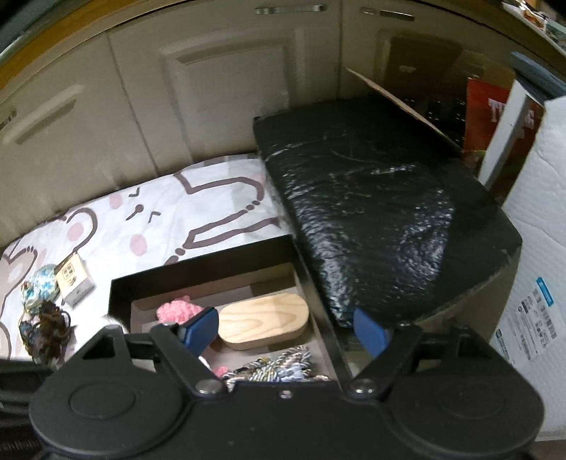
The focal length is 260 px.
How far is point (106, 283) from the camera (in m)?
0.299
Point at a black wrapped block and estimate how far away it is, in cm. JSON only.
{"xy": [371, 212], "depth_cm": 24.6}
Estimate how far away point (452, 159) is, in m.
0.285
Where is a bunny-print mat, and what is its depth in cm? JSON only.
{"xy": [212, 209], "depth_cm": 37.4}
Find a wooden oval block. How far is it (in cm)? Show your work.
Position in the image: (263, 320)
Opposite edges: (258, 296), (268, 345)
Apparent size = √((268 − 258)² + (345 − 296)²) = 50 px
Real size ≈ 4.9 cm
Depth = focal length × real size / apparent size = 260 × 4.9 / 50 = 25.5 cm
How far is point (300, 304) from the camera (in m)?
0.252
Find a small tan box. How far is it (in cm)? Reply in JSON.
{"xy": [72, 279], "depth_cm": 27.6}
